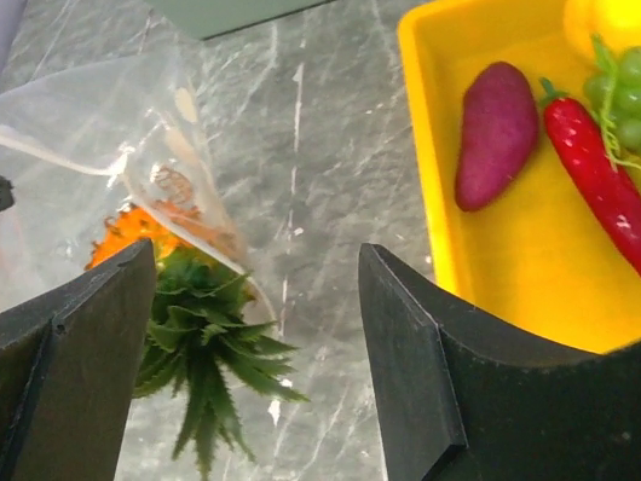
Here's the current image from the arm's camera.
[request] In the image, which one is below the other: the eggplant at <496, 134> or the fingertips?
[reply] The fingertips
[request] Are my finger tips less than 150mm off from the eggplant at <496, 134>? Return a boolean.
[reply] False
